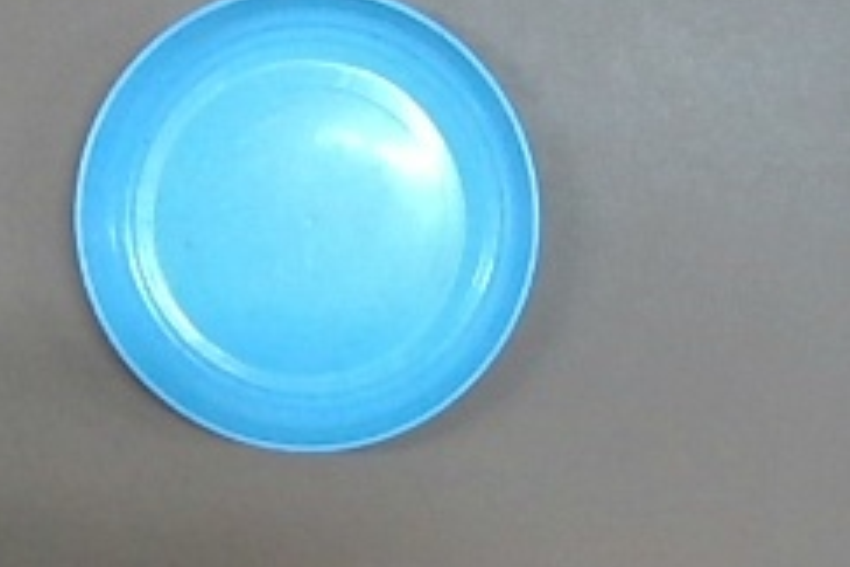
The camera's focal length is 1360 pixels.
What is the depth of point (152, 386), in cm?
58.8
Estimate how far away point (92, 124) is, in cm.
59.2
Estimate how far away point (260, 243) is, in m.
0.59
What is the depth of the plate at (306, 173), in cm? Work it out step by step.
Actual size ≈ 19.7 cm
Edges: (75, 217), (536, 217)
Apparent size = 536 − 75 = 461 px
Distance from the camera = focal length × actual size ÷ apparent size = 1360 × 19.7 ÷ 461 = 58.1 cm
